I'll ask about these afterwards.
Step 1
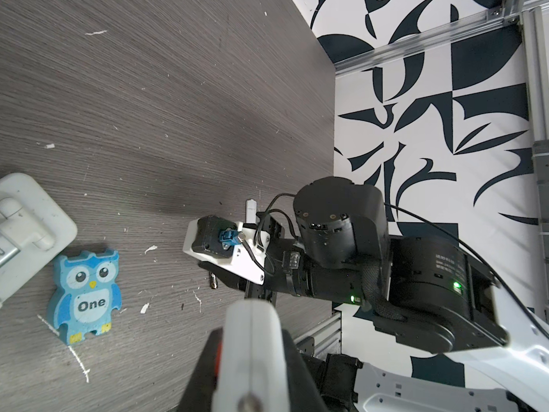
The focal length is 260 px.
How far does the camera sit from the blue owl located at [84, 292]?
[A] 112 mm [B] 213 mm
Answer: B
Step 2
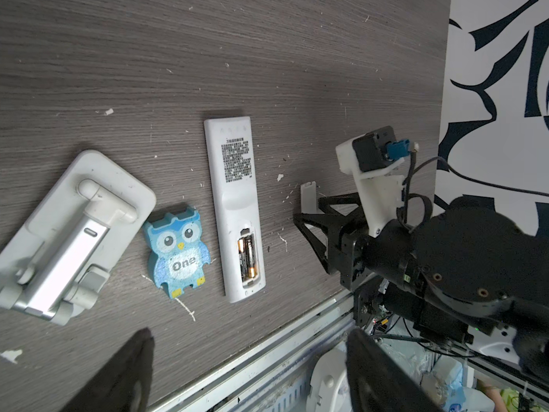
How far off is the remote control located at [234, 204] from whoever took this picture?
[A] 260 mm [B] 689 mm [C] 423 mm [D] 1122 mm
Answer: A
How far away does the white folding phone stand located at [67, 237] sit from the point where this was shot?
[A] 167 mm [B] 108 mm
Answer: A
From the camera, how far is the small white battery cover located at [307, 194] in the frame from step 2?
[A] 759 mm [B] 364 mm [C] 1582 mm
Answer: B
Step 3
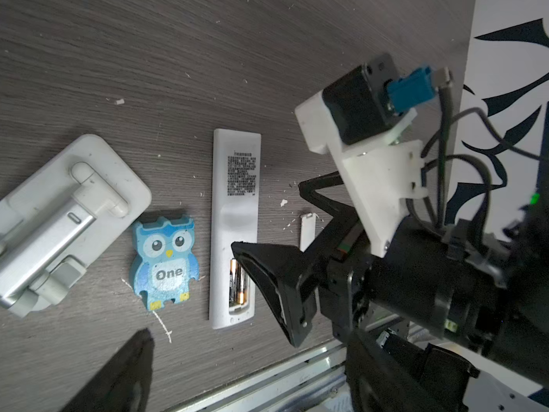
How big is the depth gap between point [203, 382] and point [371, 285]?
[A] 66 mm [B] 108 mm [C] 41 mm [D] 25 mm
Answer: B
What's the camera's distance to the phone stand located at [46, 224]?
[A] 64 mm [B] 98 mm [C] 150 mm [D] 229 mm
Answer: C
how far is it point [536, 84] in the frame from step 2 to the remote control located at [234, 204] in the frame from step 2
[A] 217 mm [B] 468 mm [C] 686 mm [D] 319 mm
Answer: C
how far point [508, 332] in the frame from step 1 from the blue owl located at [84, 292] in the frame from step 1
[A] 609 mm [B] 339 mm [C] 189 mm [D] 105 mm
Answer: B
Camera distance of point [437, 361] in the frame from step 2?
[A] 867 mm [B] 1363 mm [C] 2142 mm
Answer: A
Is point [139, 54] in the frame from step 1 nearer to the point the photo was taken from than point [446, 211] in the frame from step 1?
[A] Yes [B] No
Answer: A
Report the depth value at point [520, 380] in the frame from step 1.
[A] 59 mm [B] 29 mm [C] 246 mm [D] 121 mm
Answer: C
